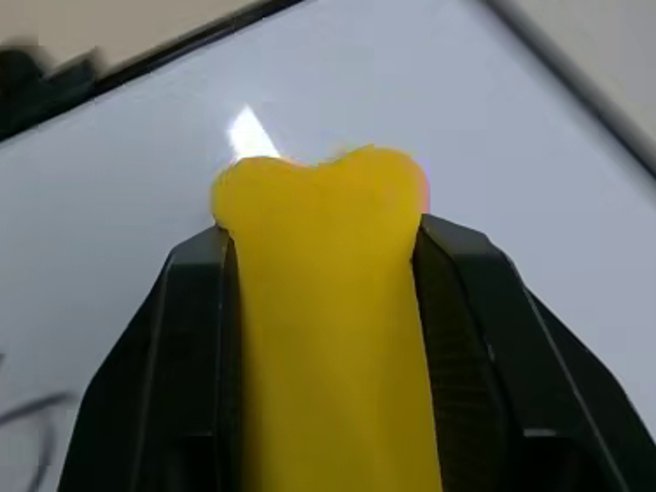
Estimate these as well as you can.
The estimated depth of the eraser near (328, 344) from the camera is 9.1cm.
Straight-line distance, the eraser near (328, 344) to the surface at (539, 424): 3.2cm.
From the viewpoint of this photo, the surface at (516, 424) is 6.6cm away.
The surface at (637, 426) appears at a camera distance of 6.9cm.
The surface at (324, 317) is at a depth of 9.2cm.
